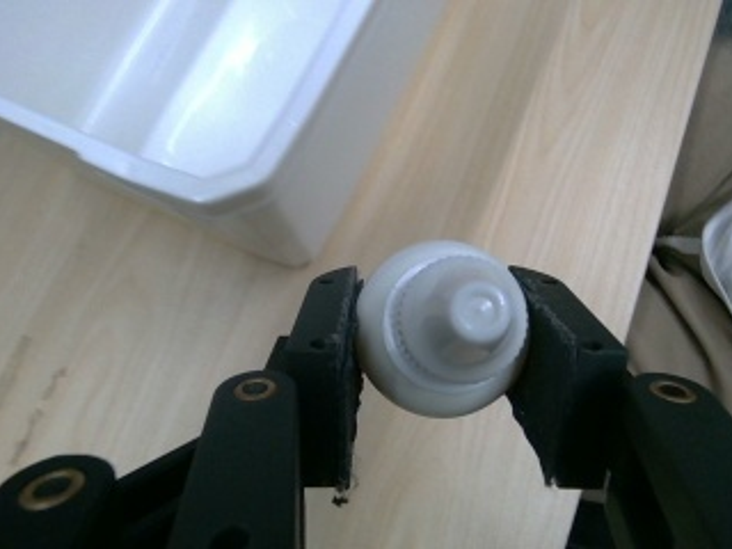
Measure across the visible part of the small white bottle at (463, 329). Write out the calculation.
Real size: about 2.9 cm
Opposite edges: (360, 329), (527, 329)
Size in the image = 527 - 360 = 167 px
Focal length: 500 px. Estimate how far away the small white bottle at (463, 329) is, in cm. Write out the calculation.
Distance from the camera = focal length * real size / size in the image = 500 * 2.9 / 167 = 8.7 cm
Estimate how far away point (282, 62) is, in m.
0.288
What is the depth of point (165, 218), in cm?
27.1
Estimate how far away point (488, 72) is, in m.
0.287
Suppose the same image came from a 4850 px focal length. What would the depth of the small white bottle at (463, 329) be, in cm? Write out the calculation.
Distance from the camera = focal length * real size / size in the image = 4850 * 2.9 / 167 = 84.2 cm
